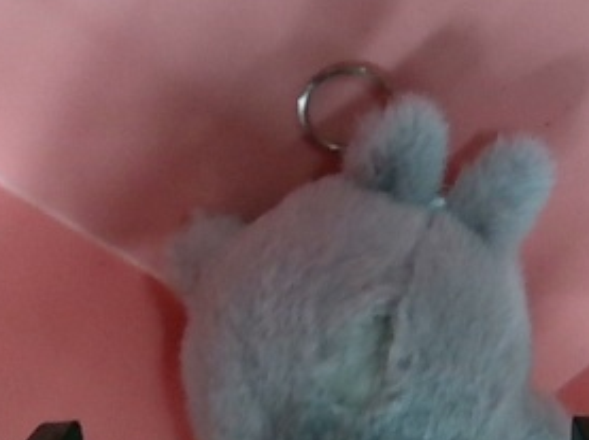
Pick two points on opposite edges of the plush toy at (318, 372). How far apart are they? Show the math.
Real span: about 7.9 cm
Edges: (185, 385), (530, 352)
Span in pixels = sqrt((530 - 185)^2 + (385 - 352)^2) = 347 px
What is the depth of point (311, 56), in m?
0.203
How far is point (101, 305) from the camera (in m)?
0.213
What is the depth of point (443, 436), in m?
0.173
